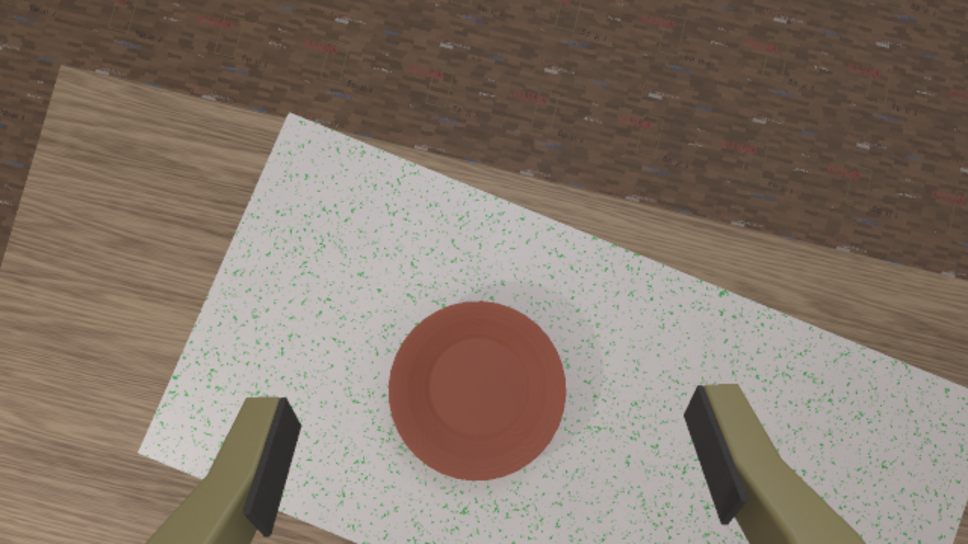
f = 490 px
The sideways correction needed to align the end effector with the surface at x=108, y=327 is 31.4 cm left.
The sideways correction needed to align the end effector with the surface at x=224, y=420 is 21.5 cm left.
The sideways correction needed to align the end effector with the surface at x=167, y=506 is 26.1 cm left.
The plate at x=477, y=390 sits 29.8 cm from the gripper's fingertips.
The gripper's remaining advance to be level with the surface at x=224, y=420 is 15.2 cm.
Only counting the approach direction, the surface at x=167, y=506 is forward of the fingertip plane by 10.3 cm.
